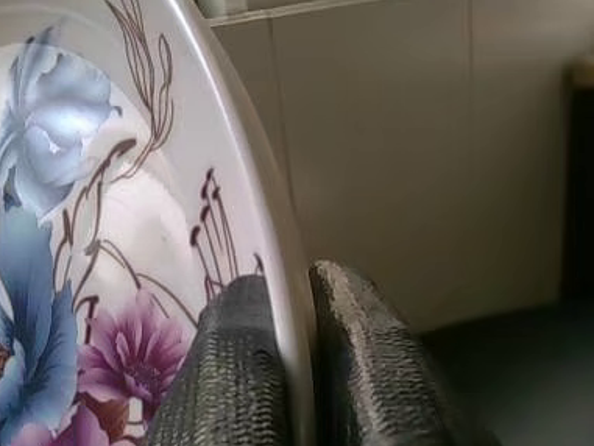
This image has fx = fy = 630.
Question: From where the camera stands, is the spot at pixel <311, 317> or the spot at pixel <77, 389> closer?
[A] the spot at pixel <77, 389> [B] the spot at pixel <311, 317>
Answer: B

Question: Depth check: is the spot at pixel <113, 318> in front of the spot at pixel <326, 420> from the camera's point of view?
[A] No [B] Yes
Answer: A

Question: what is distance of the spot at pixel <61, 175> to the camera
[A] 78 mm [B] 130 mm
Answer: B

Question: Range to the spot at pixel <219, 323>?
[A] 156 mm [B] 73 mm [C] 34 mm [D] 335 mm
Answer: B

Question: Can you measure the spot at pixel <61, 175> to the spot at pixel <326, 420>?
[A] 87 mm [B] 40 mm
Answer: A

